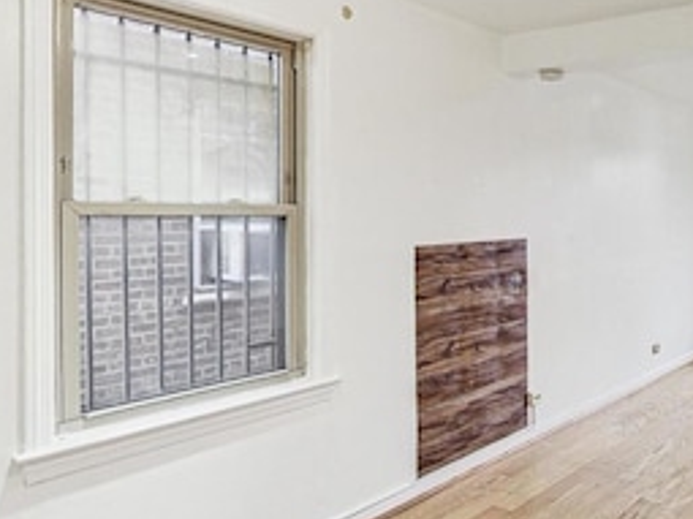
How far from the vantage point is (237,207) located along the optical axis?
2.79 meters

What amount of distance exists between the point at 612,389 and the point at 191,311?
11.2 ft

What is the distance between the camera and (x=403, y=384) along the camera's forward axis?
3.40m

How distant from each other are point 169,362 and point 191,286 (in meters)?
0.28

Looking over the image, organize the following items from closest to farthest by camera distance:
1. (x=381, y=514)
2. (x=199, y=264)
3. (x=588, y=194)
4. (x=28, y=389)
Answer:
1. (x=28, y=389)
2. (x=199, y=264)
3. (x=381, y=514)
4. (x=588, y=194)

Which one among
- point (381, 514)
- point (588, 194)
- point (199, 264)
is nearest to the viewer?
point (199, 264)

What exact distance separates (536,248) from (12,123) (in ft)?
9.41

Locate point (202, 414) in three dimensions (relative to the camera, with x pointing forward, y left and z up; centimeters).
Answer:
(266, 47, -54)

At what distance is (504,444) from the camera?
397cm

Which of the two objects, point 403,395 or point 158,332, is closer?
point 158,332

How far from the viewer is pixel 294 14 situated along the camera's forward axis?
2821 millimetres

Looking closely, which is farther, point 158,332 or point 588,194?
point 588,194

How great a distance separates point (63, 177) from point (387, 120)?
1.40 meters

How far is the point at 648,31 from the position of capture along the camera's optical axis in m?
3.05

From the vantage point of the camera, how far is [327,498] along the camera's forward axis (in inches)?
123

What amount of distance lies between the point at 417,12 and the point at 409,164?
759 mm

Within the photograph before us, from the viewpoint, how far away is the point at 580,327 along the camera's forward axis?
4529mm

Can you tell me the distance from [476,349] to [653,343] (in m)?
2.47

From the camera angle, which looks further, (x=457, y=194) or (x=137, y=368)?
(x=457, y=194)

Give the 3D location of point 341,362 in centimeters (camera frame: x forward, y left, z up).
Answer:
(312, -2, -44)

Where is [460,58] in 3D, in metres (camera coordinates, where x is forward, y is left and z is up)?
(3.52, -0.63, 1.08)

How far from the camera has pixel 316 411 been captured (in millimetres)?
3054

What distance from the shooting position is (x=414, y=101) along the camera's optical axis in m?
3.32
